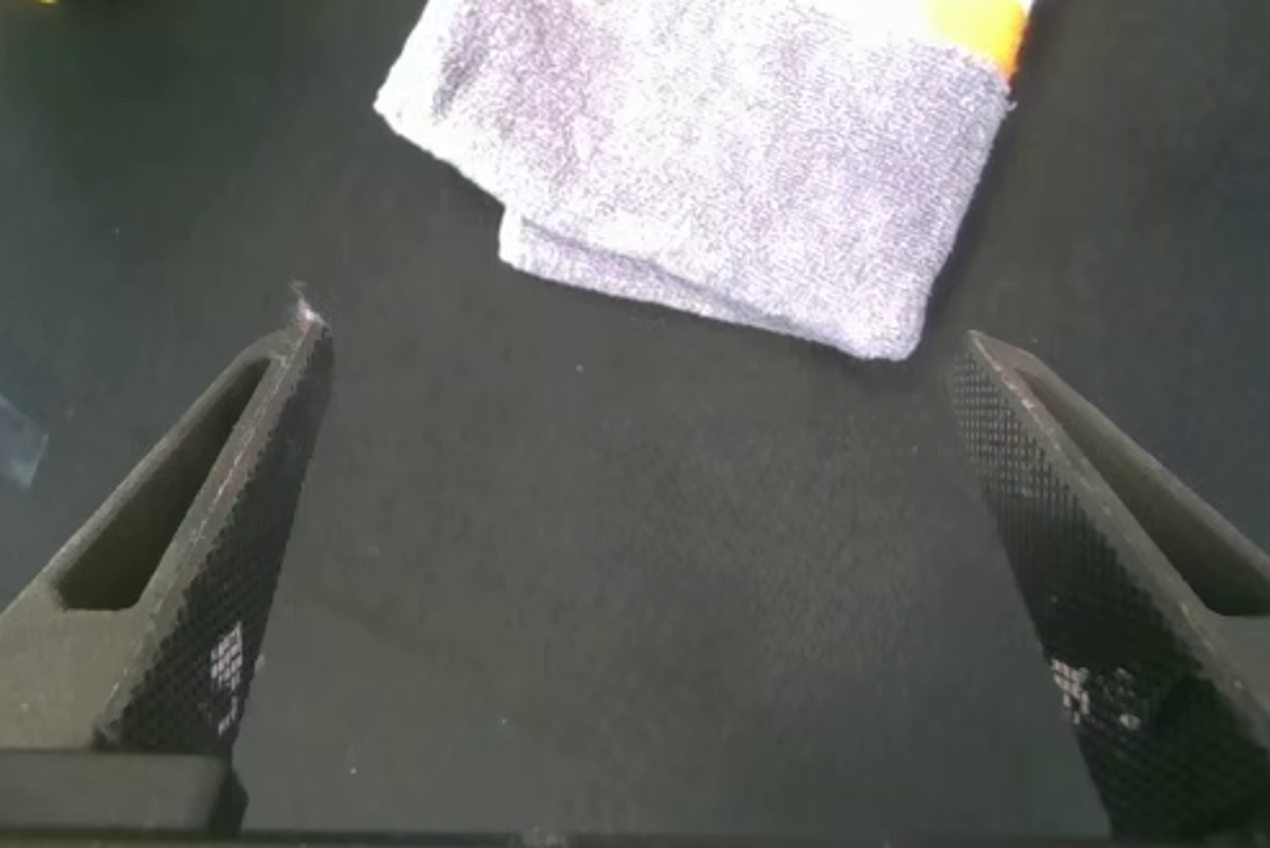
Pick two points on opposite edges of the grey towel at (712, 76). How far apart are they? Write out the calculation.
Physical size ~ 16.7 cm
Edge pixels: (429, 5), (991, 146)
Size in pixels = sqrt((991 - 429)**2 + (146 - 5)**2) = 579 px
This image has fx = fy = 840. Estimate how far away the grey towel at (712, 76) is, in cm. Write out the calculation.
Depth = focal length * physical size / size in pixels = 840 * 16.7 / 579 = 24.2 cm
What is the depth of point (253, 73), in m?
0.31
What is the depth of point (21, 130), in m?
0.32
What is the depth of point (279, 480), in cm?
10.8
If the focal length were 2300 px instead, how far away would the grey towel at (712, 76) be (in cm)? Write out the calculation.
Depth = focal length * physical size / size in pixels = 2300 * 16.7 / 579 = 66.3 cm
